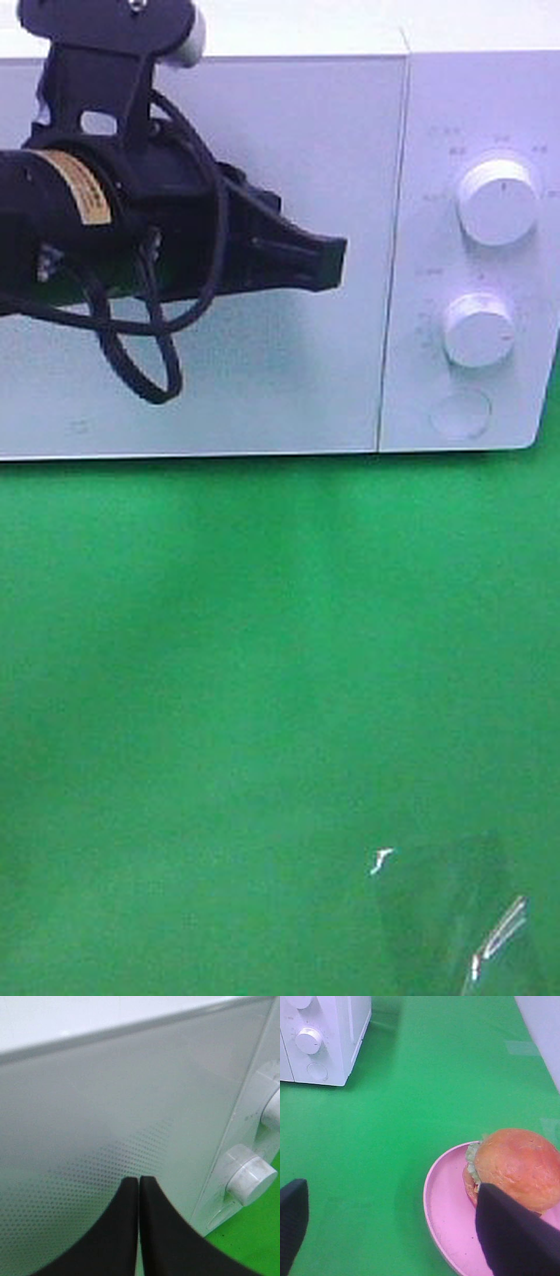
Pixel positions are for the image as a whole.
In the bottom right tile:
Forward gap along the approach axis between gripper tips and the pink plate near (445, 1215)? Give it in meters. It's 0.199 m.
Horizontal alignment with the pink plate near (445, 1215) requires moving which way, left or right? Going by the photo, right.
